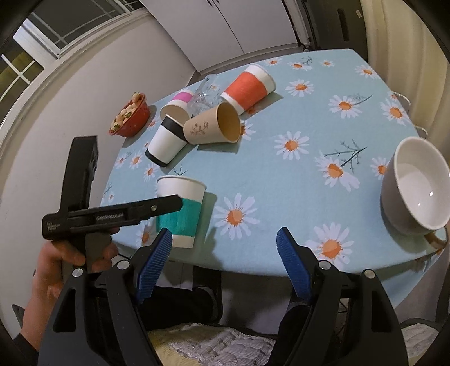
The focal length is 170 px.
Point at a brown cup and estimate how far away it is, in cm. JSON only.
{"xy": [218, 125], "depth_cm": 24.4}
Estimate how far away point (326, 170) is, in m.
0.197
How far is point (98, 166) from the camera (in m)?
0.677
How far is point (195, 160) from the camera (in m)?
0.321
